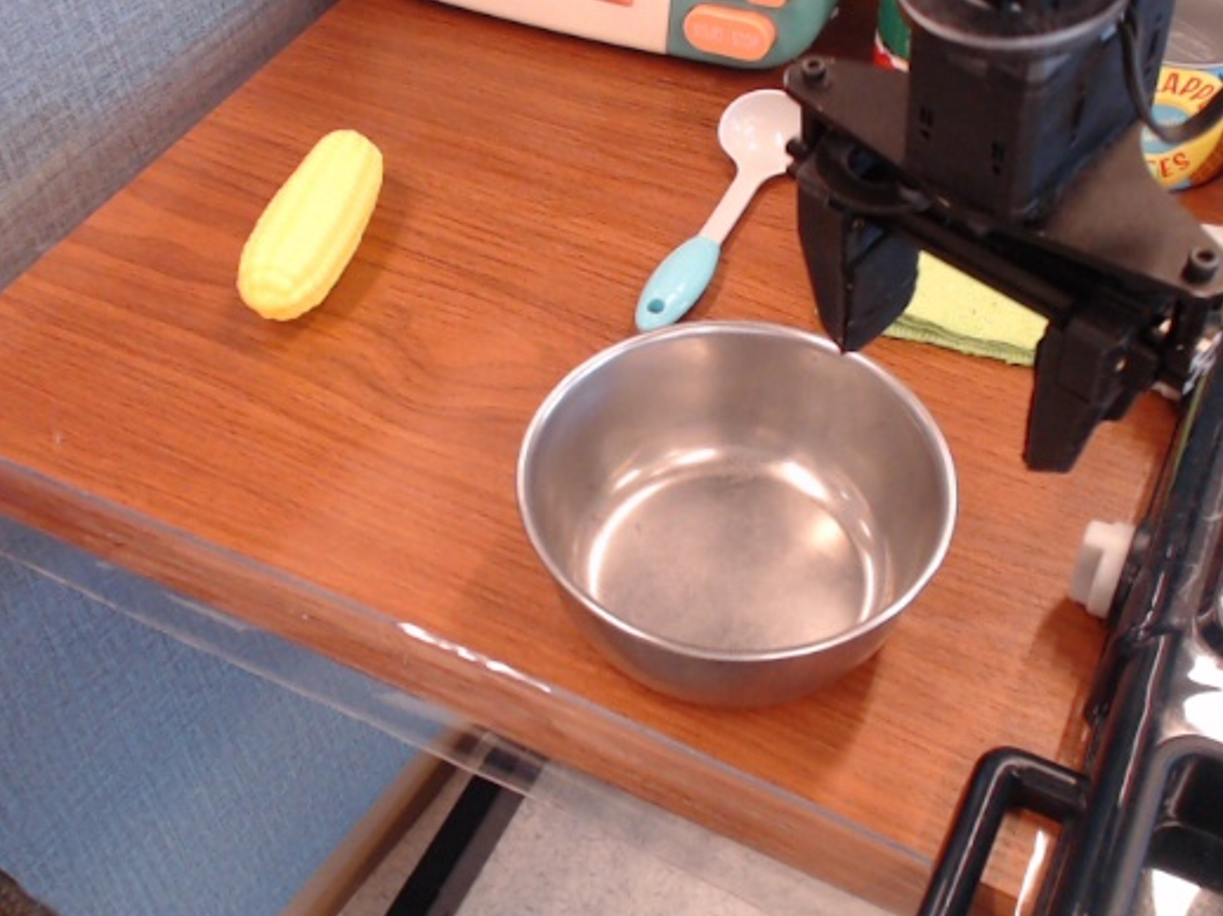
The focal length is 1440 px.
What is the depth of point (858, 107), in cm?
29.6
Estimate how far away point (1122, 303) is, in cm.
27.0
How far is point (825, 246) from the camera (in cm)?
31.5
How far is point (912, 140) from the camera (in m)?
0.276
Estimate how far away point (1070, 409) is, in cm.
28.7
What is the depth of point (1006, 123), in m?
0.255
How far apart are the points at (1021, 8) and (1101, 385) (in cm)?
7.9
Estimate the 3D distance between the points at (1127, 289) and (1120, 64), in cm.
4.2
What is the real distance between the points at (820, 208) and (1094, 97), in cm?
6.4
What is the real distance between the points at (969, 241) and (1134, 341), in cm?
4.0
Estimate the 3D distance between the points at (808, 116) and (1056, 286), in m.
0.066
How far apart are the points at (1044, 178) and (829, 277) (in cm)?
6.6
